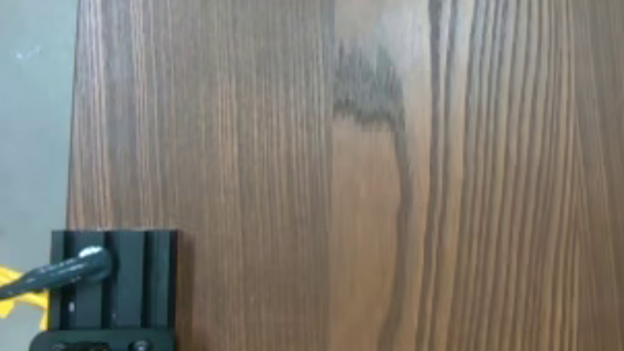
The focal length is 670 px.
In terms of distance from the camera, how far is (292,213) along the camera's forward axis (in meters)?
0.40

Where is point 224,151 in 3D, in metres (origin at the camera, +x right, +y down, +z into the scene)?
(-0.048, -0.014, 0.401)

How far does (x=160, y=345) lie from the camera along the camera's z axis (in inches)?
14.61

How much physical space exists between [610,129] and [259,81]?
0.22 m

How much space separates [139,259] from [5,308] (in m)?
0.08

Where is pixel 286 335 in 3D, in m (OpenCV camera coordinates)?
(-0.013, 0.090, 0.394)

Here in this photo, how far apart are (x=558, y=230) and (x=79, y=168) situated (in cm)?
28.0

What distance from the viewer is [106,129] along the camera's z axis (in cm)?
40.3

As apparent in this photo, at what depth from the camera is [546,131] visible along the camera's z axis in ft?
1.31

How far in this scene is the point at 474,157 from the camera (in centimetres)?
39.9

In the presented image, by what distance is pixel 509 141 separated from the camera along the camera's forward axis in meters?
0.40

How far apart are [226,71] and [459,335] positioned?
207 millimetres

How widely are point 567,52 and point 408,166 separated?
0.415 ft

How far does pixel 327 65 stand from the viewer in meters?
0.40

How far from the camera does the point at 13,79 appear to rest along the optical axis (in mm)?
406

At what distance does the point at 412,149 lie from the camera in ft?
1.31

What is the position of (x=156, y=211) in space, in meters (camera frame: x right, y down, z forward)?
(-0.084, 0.020, 0.400)

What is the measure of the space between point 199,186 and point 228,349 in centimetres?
9.3
